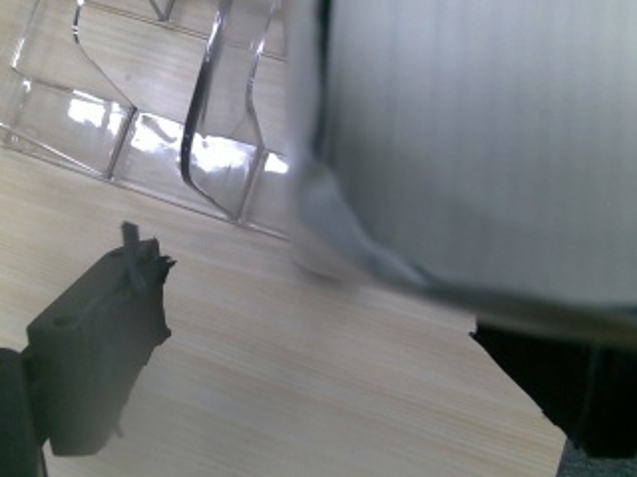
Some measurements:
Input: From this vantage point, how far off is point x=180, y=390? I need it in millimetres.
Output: Maybe 240 millimetres.
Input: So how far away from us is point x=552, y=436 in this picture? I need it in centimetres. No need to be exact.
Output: That's 24 centimetres.
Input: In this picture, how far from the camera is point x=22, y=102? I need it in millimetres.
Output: Depth: 248 millimetres.
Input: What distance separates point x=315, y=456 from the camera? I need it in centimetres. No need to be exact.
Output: The camera is 24 centimetres from point x=315, y=456.
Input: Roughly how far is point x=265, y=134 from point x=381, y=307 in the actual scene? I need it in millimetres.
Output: My estimate is 118 millimetres.
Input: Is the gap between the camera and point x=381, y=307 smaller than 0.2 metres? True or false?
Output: False
